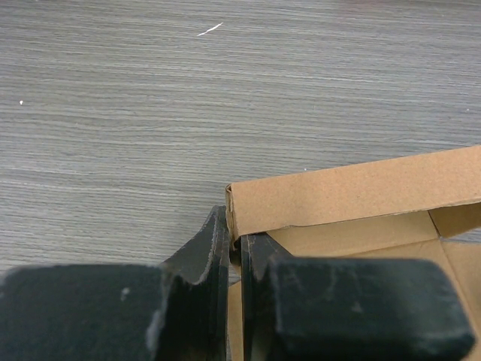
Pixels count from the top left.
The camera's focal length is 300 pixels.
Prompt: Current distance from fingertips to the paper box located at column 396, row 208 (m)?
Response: 0.074m away.

